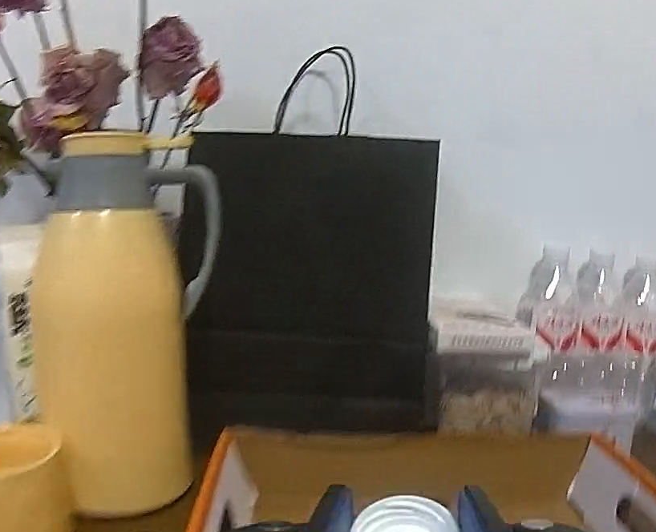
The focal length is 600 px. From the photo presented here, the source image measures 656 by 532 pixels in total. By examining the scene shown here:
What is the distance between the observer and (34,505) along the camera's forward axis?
1.233 ft

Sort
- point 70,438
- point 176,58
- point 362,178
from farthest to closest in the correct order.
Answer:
1. point 362,178
2. point 176,58
3. point 70,438

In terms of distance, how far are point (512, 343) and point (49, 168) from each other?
451 mm

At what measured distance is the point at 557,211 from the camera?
69.1cm

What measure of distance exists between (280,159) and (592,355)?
42.1 centimetres

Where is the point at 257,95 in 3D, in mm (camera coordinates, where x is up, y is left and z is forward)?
(199, 85, 679)

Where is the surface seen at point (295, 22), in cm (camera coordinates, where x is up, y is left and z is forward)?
(29.0, 4.5, 66.9)

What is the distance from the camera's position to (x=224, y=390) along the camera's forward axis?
59.9cm

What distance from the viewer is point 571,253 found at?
69.6 cm

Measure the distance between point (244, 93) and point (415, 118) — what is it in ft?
0.65

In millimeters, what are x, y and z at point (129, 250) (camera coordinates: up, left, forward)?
(16, 157, 456)

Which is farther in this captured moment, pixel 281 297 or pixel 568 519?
pixel 281 297

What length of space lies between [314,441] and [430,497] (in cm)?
11.5

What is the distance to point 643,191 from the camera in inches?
27.03

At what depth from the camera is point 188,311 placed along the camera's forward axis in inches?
19.12

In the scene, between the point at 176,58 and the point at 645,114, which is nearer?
the point at 176,58

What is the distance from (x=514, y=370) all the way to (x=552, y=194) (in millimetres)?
245

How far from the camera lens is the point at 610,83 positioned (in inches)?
26.50

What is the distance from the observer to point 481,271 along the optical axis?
0.70m

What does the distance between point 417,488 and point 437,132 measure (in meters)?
0.40

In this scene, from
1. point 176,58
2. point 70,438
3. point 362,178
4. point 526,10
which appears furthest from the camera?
point 526,10

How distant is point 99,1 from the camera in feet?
2.17

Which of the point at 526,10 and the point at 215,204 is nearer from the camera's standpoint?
the point at 215,204
